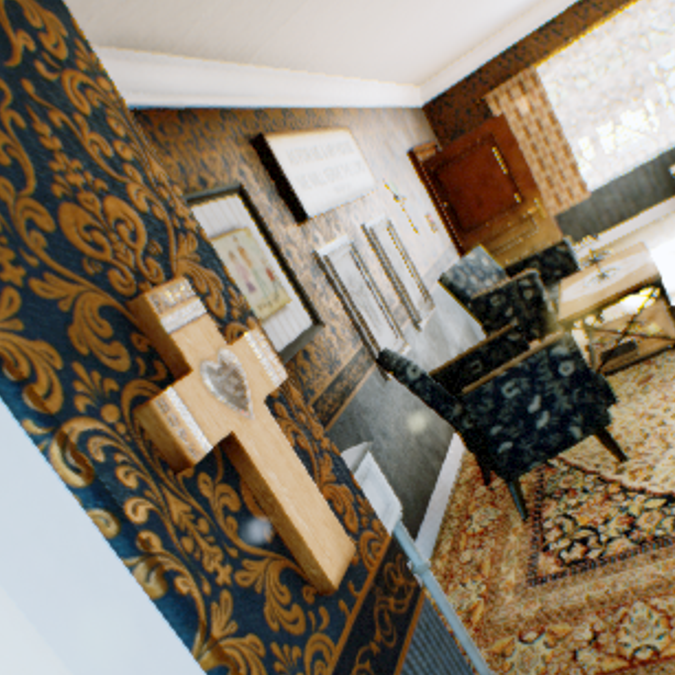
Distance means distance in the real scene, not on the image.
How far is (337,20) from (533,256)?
293 centimetres

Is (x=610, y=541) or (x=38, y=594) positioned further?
(x=610, y=541)

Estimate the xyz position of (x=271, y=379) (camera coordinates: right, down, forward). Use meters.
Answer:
(-0.13, 0.09, 1.43)

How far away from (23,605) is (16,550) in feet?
0.35

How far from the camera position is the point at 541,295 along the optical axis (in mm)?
6241

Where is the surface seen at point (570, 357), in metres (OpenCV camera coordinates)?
(1.27, 0.14, 3.85)

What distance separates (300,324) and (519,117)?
295 inches

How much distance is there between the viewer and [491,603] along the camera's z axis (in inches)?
133

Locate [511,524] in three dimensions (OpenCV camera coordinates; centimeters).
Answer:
(104, 113, 405)

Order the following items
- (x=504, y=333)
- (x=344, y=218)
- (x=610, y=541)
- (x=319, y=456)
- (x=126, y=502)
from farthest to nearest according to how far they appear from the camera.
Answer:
(x=344, y=218) > (x=504, y=333) > (x=610, y=541) > (x=319, y=456) > (x=126, y=502)

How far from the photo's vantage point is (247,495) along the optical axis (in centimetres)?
124

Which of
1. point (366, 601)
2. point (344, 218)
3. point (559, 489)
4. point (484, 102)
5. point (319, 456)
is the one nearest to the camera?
point (366, 601)

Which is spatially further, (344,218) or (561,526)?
(344,218)

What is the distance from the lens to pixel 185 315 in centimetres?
128

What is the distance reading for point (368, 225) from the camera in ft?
20.1

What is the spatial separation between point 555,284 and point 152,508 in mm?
6360

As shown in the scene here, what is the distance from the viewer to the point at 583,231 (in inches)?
420

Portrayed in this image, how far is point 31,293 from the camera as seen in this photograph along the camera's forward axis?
105 cm

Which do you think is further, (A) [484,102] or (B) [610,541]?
(A) [484,102]

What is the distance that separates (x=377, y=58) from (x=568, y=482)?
15.4 ft

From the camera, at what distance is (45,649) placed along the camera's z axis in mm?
1746

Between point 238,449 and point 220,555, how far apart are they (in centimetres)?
20

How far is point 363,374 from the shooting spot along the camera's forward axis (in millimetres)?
4722
